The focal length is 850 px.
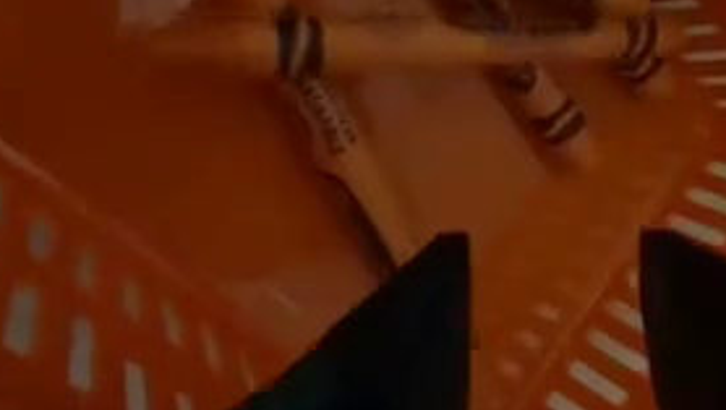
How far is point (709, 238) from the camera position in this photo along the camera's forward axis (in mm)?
160

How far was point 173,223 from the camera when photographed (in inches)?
5.45

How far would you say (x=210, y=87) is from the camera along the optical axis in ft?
0.45

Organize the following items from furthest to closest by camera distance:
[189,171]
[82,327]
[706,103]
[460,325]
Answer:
[706,103]
[189,171]
[82,327]
[460,325]

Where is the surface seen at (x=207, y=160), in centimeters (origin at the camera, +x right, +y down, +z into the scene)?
(-2.4, -0.7, 13.8)

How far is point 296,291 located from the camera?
14.8cm

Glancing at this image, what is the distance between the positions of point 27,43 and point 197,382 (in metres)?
0.05

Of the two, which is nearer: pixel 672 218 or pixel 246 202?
pixel 246 202

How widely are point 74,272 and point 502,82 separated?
3.06 inches

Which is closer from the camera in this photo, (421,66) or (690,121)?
(421,66)

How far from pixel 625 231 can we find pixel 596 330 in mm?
21

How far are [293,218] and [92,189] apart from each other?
3.2 centimetres

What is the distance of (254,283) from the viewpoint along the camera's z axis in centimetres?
14.5

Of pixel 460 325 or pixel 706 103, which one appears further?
pixel 706 103

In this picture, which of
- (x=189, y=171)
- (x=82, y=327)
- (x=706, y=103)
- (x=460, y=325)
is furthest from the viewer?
(x=706, y=103)

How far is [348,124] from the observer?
142mm

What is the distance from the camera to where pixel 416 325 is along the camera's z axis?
0.248 ft

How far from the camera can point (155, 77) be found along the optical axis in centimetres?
13.2

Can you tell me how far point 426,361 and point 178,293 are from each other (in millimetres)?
76

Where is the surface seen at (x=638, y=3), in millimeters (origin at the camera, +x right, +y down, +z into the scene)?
(50, -37, 147)

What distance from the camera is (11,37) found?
4.89 inches

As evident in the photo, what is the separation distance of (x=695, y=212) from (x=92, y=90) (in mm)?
113

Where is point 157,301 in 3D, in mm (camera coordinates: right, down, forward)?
(-29, 14, 132)
